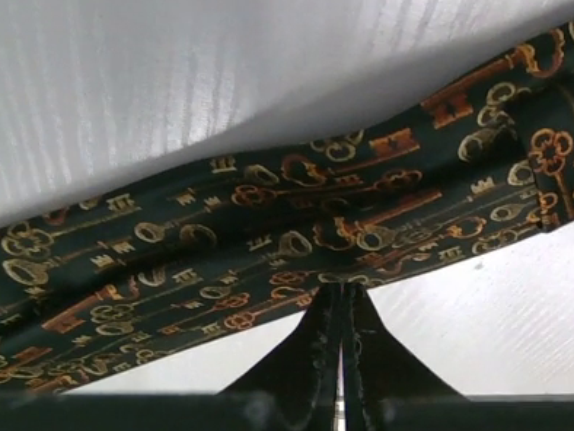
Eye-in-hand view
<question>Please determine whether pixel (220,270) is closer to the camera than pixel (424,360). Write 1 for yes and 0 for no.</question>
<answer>1</answer>
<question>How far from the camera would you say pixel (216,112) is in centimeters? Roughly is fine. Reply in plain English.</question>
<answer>Maybe 11 cm.</answer>
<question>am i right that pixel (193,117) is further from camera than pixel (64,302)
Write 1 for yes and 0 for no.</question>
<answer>0</answer>
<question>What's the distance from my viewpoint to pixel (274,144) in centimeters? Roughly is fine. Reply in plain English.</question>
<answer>Close to 12 cm.</answer>
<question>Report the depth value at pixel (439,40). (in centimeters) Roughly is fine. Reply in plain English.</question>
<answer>10 cm.</answer>
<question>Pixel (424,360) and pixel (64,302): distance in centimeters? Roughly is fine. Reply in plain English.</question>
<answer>About 13 cm.</answer>
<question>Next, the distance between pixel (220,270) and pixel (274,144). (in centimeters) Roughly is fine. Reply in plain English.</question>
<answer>Straight line: 4 cm.</answer>
